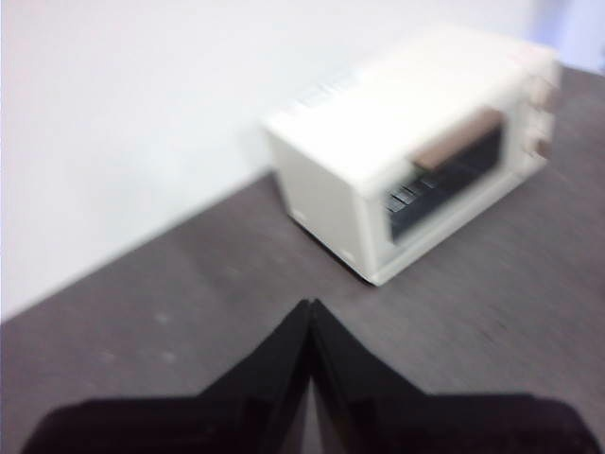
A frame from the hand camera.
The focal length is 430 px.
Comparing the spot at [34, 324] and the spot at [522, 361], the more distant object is the spot at [34, 324].
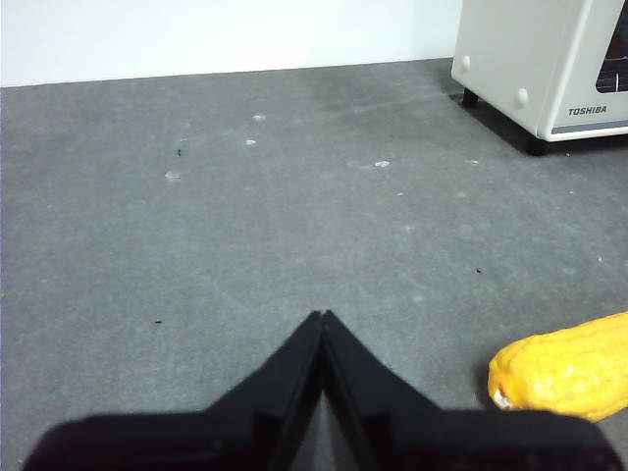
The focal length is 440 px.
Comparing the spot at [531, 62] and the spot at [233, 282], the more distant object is the spot at [531, 62].
